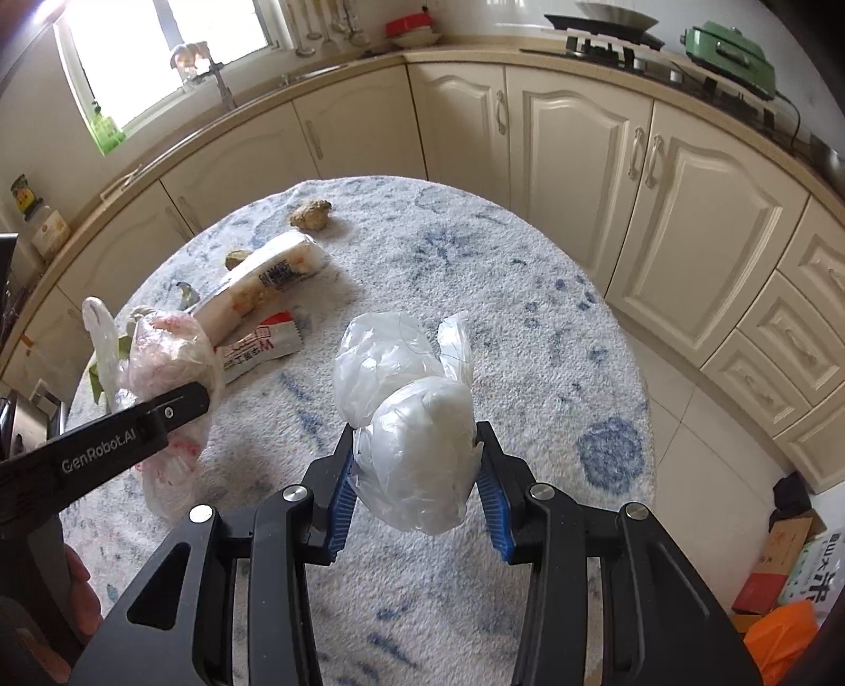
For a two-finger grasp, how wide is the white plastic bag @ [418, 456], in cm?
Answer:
Just about 3.8 cm.
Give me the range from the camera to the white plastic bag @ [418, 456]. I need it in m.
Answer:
0.086 m, roughly.
